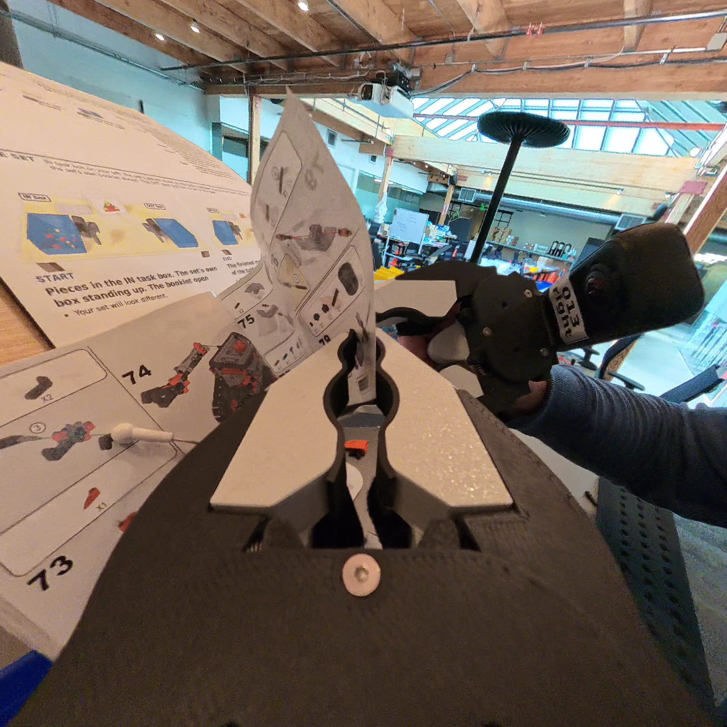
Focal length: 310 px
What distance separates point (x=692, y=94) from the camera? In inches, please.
111.7 inches.

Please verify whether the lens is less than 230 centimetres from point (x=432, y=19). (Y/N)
N.

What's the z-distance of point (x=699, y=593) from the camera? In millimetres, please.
Its depth is about 1621 millimetres.

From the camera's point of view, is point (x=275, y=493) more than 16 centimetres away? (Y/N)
N.

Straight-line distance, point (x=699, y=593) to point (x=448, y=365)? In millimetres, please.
Around 2554 millimetres, point to point.

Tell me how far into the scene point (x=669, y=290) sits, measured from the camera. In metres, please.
Depth: 0.121 metres.

